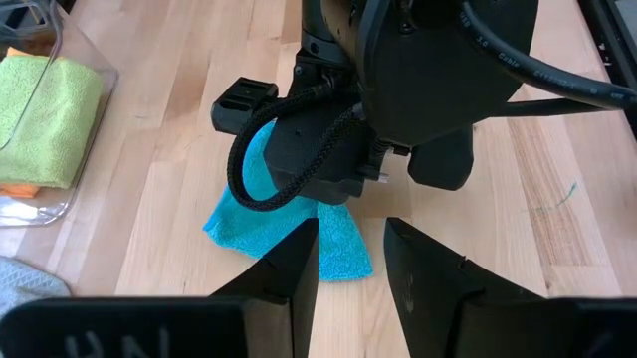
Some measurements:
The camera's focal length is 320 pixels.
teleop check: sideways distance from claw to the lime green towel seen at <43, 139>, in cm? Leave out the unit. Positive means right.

-32.7

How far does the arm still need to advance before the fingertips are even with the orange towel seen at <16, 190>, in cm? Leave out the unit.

24.4

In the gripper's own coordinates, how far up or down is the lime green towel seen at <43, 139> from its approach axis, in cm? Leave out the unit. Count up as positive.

-2.3

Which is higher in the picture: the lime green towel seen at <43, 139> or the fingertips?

the lime green towel seen at <43, 139>

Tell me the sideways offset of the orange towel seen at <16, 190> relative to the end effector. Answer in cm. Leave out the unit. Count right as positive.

-36.2

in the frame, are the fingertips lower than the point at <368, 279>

no

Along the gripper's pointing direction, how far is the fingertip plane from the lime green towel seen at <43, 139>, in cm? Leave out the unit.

25.9

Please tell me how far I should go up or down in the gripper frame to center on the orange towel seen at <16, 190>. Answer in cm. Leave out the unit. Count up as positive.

-7.9

